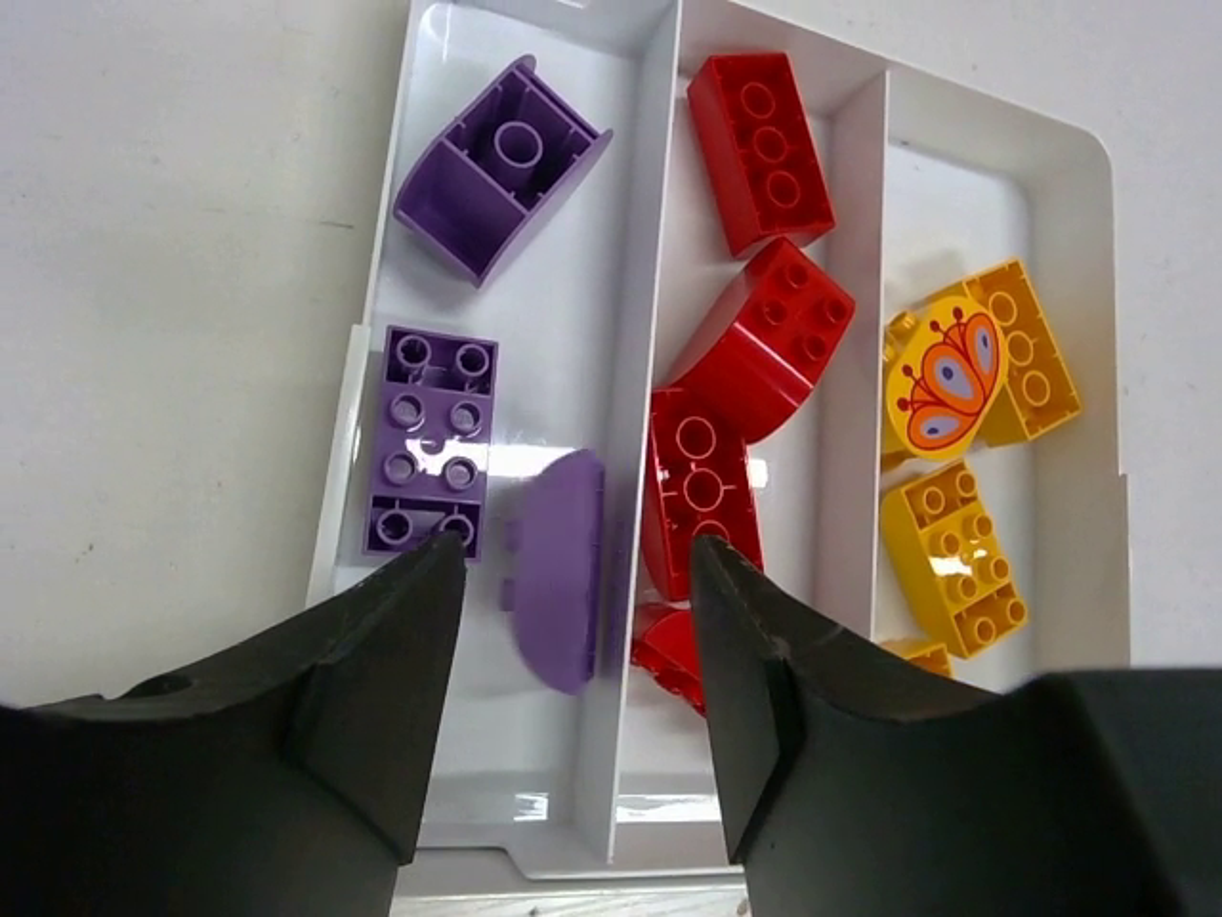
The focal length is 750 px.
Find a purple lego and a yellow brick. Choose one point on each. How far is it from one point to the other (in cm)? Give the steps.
Purple lego: at (516, 153), depth: about 20.6 cm
Yellow brick: at (948, 558), depth: about 25.5 cm
Gap in the image plane: about 18.4 cm
Depth gap = 25.5 - 20.6 = 4.9 cm
Distance = sqrt(gap in the image plane^2 + depth gap^2) = sqrt(18.4^2 + 4.9^2) = 19.0 cm
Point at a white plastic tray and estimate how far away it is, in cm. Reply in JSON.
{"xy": [587, 788], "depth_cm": 21.4}
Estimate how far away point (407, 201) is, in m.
0.202
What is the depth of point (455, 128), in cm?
19.4
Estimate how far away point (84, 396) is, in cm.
20.0
